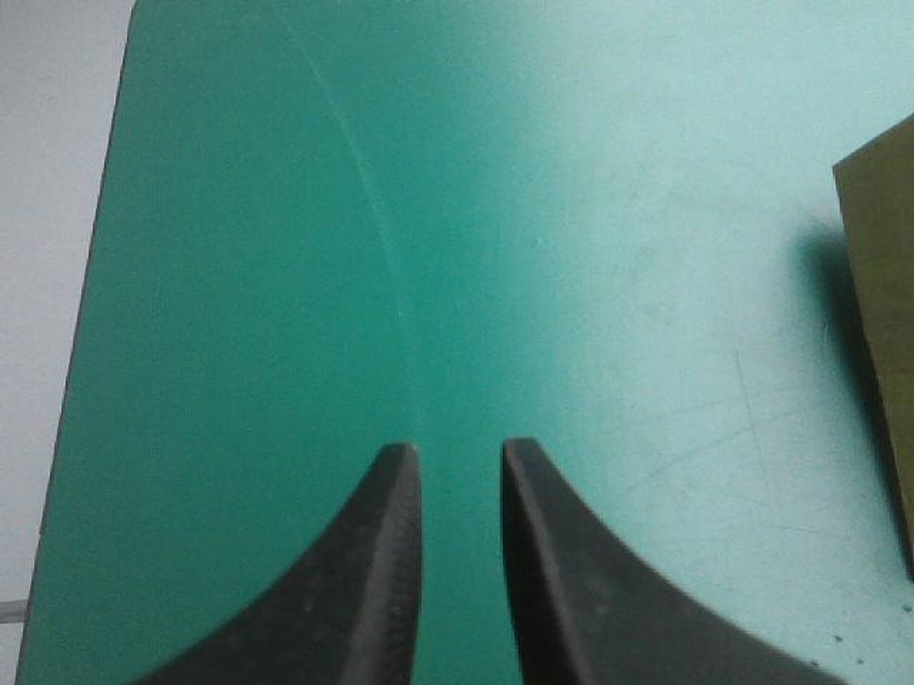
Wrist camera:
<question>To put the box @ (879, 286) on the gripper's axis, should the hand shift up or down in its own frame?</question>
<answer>down</answer>
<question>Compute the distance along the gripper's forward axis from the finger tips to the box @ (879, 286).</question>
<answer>0.177 metres</answer>
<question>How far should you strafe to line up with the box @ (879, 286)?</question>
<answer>right: 0.177 metres</answer>
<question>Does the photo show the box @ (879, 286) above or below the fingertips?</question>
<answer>above</answer>
